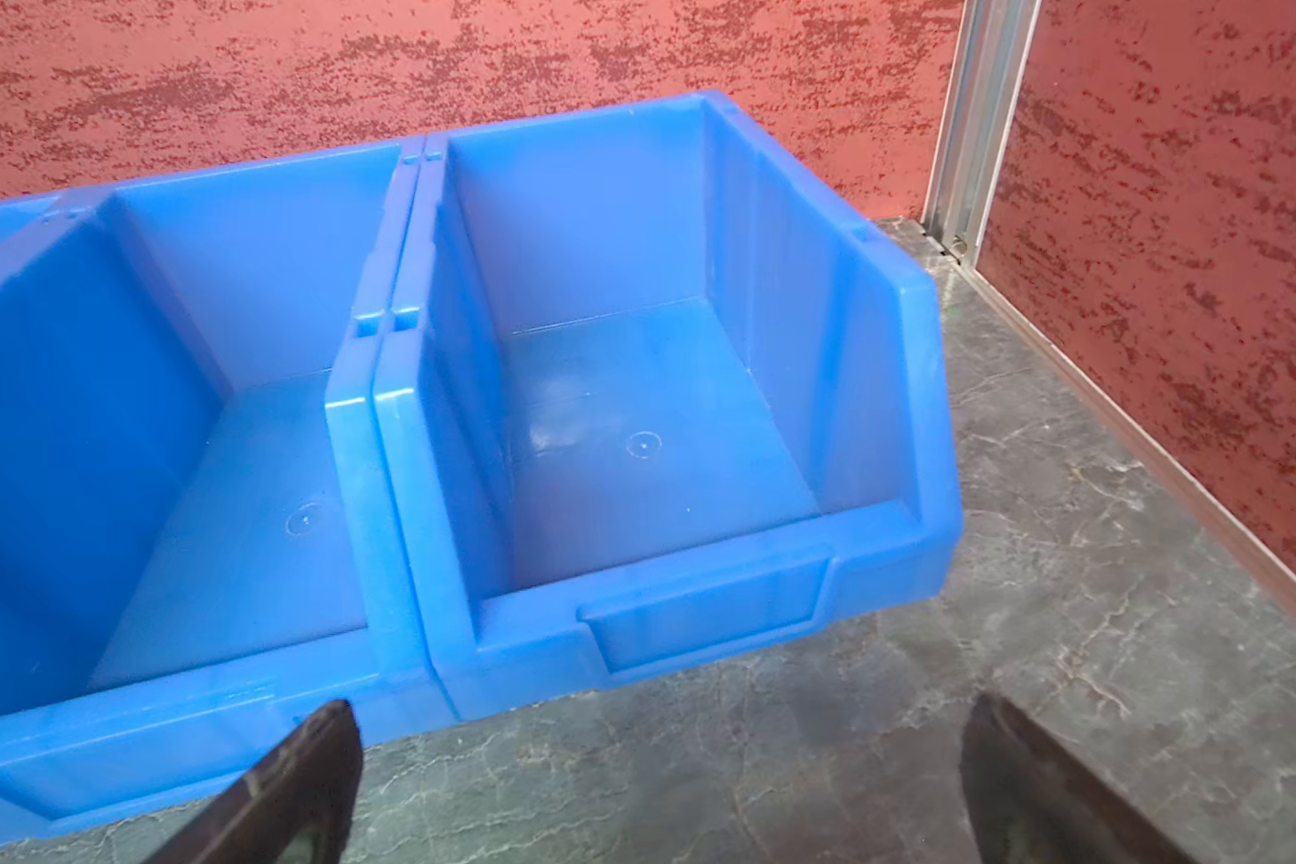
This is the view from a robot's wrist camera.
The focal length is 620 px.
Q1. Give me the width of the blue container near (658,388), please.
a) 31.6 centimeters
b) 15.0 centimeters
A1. b)

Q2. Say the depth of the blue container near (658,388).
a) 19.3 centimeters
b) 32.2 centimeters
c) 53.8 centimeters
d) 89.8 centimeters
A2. b)

